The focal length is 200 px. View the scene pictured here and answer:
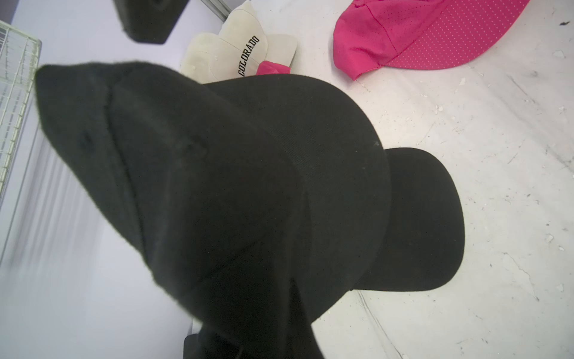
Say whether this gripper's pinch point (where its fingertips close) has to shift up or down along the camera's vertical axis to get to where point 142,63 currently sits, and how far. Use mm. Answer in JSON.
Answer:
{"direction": "up", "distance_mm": 89}

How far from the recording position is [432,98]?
265mm

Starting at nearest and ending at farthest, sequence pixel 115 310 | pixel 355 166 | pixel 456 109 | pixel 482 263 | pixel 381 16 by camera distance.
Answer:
pixel 355 166
pixel 482 263
pixel 456 109
pixel 381 16
pixel 115 310

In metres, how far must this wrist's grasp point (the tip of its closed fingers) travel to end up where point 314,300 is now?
0.064

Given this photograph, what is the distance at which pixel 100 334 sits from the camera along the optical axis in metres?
0.368

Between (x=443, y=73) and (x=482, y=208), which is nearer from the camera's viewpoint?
(x=482, y=208)

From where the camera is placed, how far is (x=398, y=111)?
28.7 centimetres

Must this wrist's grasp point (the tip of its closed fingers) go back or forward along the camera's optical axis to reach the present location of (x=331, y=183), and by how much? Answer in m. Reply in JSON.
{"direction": "forward", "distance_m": 0.062}

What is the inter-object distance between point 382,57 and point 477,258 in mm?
266

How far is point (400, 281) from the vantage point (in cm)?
24.5

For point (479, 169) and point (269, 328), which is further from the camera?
point (479, 169)

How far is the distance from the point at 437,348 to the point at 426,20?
36.7cm

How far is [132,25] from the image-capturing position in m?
0.075

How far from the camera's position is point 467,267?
0.219 m

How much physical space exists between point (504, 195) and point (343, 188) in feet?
0.633

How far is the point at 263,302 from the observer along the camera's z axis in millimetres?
68

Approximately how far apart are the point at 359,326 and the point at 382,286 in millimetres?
64

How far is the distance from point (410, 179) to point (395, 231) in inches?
2.48

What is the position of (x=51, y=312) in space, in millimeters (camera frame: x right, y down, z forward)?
(-374, 206, 324)

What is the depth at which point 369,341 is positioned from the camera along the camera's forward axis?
26.0 centimetres

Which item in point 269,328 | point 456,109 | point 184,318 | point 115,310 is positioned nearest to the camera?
point 269,328

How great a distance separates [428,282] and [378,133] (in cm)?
18.7

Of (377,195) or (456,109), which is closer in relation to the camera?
(377,195)

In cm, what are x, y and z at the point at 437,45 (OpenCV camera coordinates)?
(20.1, -16.0, 26.0)

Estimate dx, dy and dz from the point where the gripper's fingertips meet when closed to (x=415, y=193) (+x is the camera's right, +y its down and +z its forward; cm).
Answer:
(16.3, -3.2, 15.1)

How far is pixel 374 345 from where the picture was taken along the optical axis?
0.839 ft

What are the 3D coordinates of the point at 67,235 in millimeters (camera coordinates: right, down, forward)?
(-371, 95, 346)
